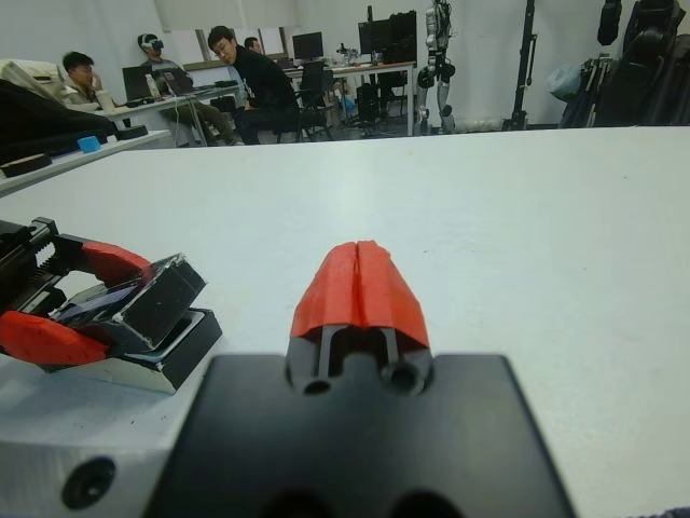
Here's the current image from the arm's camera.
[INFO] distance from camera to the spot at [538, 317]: 0.19 meters
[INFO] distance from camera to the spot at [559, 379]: 0.16 meters
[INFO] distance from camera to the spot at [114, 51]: 2.73 meters
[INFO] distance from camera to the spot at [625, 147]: 0.41 meters
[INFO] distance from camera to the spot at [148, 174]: 0.56 meters
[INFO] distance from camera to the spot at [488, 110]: 2.40 meters
